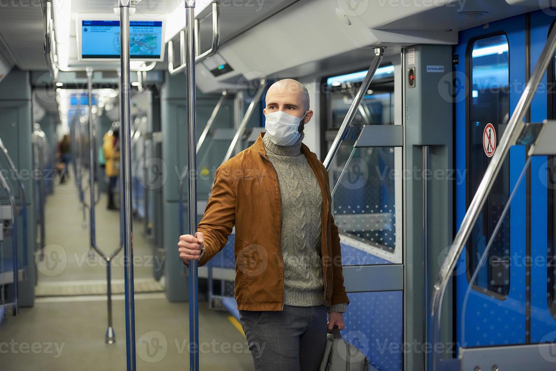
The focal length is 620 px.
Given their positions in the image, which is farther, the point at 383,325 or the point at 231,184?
the point at 383,325

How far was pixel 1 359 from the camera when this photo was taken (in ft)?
15.8

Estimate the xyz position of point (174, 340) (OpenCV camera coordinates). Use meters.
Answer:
(-0.87, 1.30, 5.25)

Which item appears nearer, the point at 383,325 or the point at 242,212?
the point at 242,212

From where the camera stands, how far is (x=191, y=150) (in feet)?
6.60

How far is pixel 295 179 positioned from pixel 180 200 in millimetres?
3677

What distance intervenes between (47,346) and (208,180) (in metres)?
2.23

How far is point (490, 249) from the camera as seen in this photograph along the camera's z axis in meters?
3.11

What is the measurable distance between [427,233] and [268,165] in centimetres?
147

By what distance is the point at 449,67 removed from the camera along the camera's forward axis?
3.31 metres

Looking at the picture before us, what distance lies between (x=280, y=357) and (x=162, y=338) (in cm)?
331

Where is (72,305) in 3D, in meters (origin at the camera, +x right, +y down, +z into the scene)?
(-2.15, 1.25, 6.54)

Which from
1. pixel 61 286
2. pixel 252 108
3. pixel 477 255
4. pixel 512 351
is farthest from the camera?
pixel 61 286

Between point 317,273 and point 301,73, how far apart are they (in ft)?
8.59

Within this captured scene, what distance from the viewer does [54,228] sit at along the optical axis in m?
12.1

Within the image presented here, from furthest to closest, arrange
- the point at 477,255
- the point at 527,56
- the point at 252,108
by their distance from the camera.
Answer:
the point at 252,108
the point at 477,255
the point at 527,56

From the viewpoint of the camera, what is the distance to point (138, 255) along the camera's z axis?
361 inches

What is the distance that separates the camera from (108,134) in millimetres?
14023

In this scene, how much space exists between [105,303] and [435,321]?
524cm

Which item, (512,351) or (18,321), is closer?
(512,351)

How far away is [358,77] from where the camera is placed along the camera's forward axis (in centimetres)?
436

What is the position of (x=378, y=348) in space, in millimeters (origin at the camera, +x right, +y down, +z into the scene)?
(662, 1066, 4094)

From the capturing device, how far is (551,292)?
2760 millimetres
